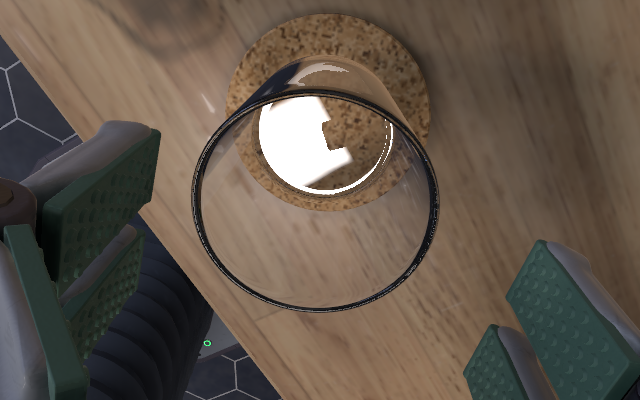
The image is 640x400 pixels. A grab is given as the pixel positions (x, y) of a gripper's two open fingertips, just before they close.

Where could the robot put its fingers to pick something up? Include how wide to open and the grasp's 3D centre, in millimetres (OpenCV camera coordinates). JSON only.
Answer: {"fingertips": [[235, 139], [416, 106]], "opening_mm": 90, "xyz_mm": [2, -37, 242]}

